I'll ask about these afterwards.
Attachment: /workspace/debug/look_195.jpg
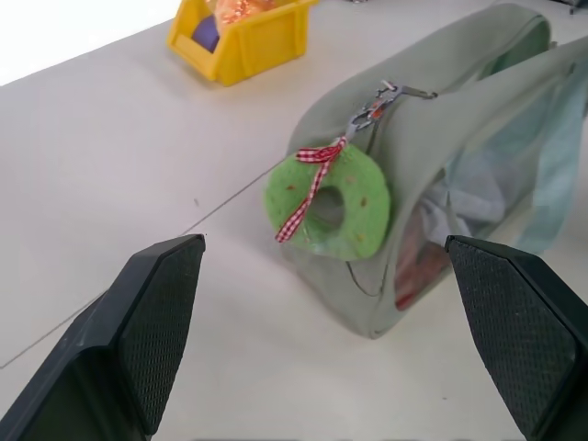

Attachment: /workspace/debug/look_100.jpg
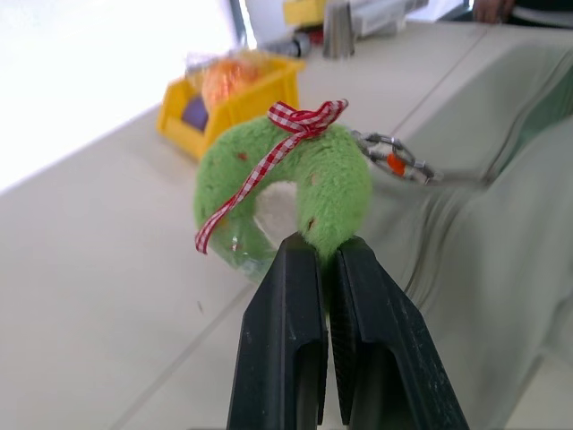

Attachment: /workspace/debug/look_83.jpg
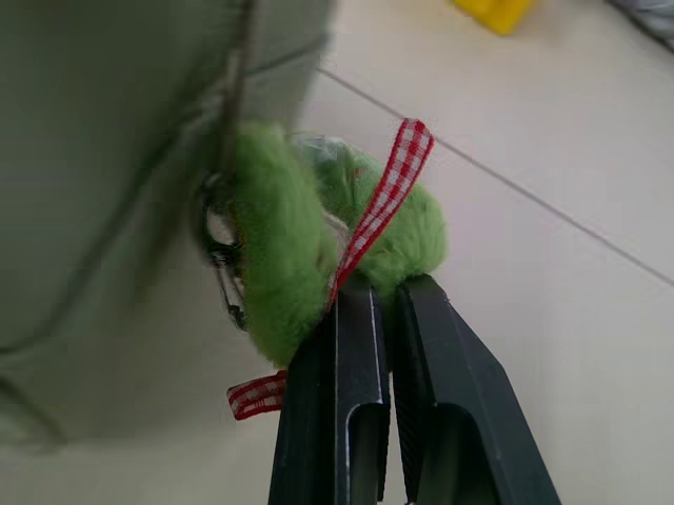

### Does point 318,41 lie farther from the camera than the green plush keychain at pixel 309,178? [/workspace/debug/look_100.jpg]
Yep.

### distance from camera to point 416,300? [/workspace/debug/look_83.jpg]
Approximately 7.3 centimeters.

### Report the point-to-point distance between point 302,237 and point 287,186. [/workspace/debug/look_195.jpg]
2.9 centimeters or so.

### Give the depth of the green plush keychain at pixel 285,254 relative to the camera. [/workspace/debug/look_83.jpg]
It's about 7.3 centimeters away.

